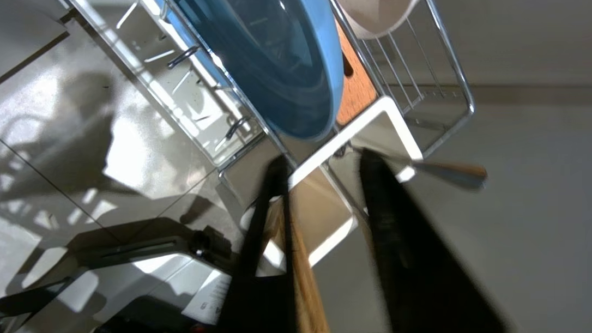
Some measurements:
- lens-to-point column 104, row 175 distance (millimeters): 771
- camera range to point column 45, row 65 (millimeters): 691
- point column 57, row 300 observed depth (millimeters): 564
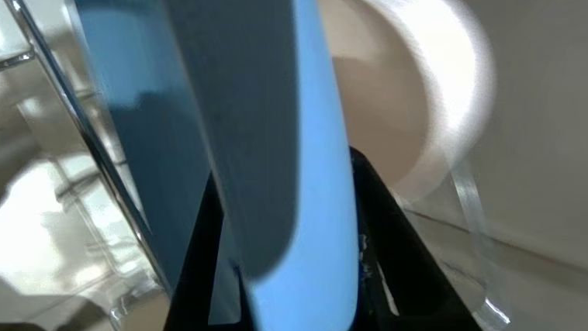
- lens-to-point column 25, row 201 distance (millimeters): 719
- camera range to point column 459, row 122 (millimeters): 245
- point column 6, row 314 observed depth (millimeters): 736
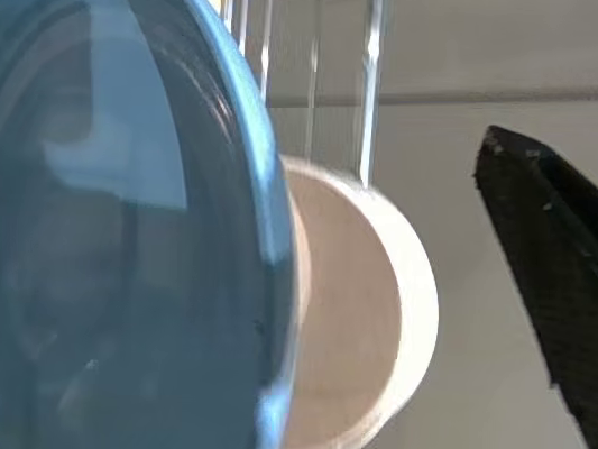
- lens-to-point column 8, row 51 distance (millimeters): 231
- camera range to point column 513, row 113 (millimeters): 372
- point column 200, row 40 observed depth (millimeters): 170
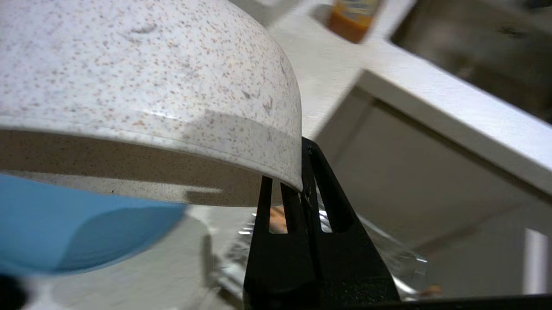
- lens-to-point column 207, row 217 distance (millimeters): 303
